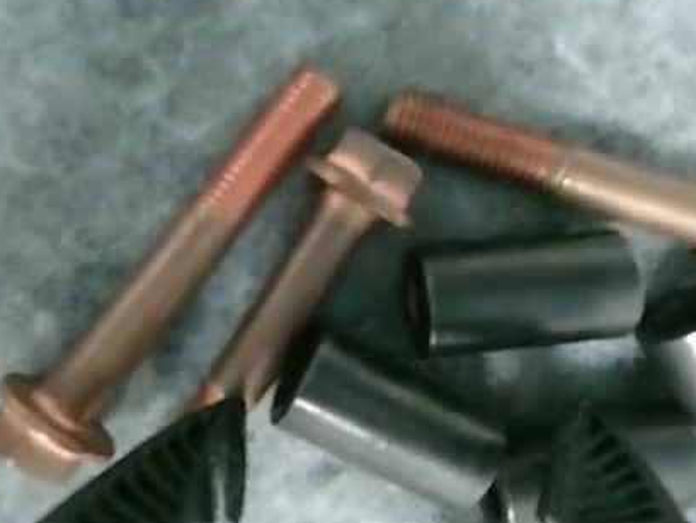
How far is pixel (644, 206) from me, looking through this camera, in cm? 11.6 centimetres
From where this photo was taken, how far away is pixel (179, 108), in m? 0.104 metres
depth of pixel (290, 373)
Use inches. 4.4 inches
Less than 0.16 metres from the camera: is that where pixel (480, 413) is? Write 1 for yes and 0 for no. 1
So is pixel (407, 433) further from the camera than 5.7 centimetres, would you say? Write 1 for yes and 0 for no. 1
